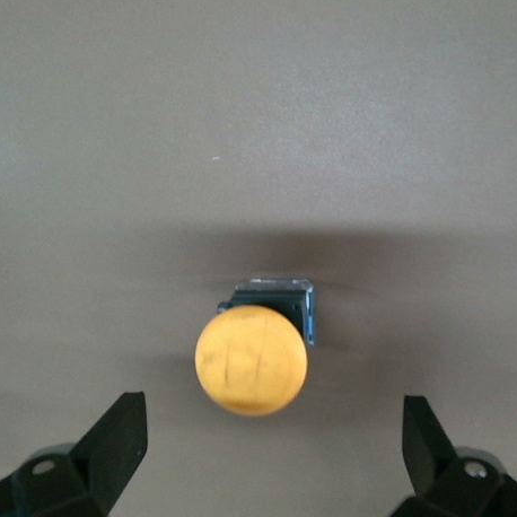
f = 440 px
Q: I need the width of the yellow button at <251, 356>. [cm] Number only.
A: 3.8
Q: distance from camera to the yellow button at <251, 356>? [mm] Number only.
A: 146
